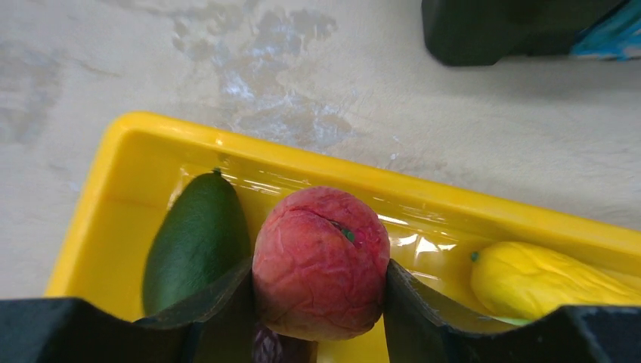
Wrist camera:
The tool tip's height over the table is 0.07 m.
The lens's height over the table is 0.22 m.
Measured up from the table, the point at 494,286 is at 0.04 m.
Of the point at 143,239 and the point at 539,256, the point at 143,239 is lower.
